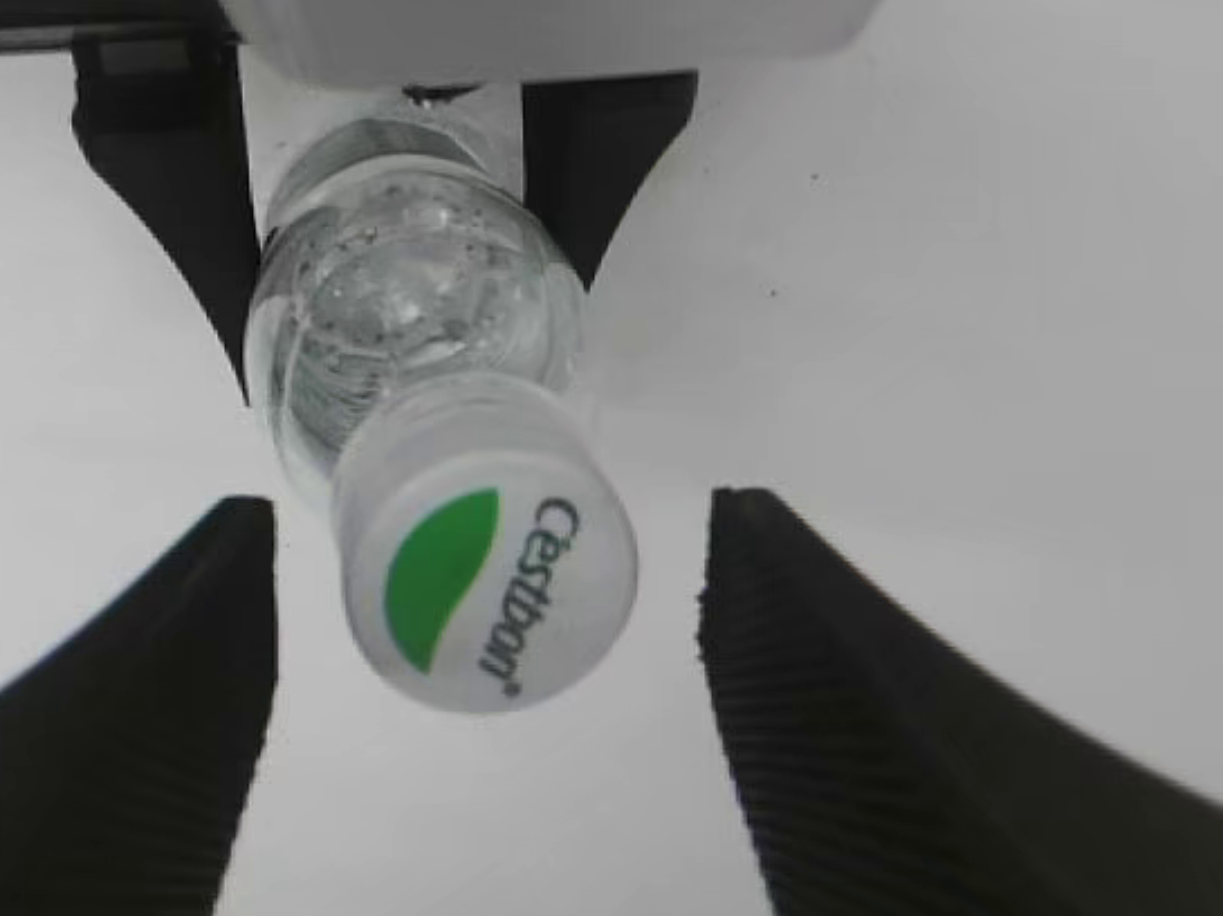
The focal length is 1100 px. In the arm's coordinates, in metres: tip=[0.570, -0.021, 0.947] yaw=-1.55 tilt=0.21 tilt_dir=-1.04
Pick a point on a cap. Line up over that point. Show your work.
Cap: pixel (485, 575)
Spot straight below the gripper: (499, 578)
Error right in the image ≈ -0.003 m
Error up in the image ≈ 0.006 m
Image right, in the arm's axes = (cos(yaw), sin(yaw)) = (cos(-1.55), sin(-1.55)) = (0.021, -1.000)
Image up, in the arm's axes = (-sin(yaw), cos(yaw)) = (1.000, 0.021)
Move = error right × image right + error up × image up = -0.003 × (0.021, -1.000) + 0.006 × (1.000, 0.021) = (0.006, 0.003) m
New position = tip + move = (0.570, -0.021) + (0.006, 0.003) = (0.576, -0.018) m
Distance to move = √(0.006² + 0.003²) = 0.007 m
Already lined up (within 0.02 m)? 0.007 < 0.02, so yes
